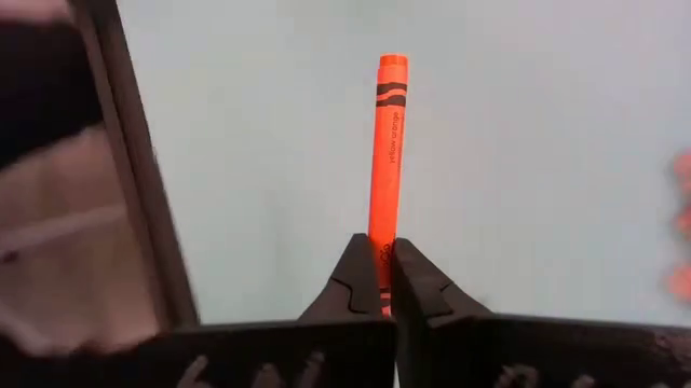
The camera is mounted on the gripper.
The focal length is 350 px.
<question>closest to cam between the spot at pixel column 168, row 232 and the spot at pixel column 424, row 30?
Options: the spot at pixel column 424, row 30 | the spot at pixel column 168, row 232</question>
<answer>the spot at pixel column 168, row 232</answer>
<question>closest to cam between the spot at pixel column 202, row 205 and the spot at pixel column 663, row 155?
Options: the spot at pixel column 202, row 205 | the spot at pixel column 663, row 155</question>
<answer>the spot at pixel column 202, row 205</answer>
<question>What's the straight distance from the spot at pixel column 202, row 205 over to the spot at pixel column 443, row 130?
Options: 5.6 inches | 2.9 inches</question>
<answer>5.6 inches</answer>
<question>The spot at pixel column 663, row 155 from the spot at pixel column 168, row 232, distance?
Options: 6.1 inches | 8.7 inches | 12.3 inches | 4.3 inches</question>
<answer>12.3 inches</answer>
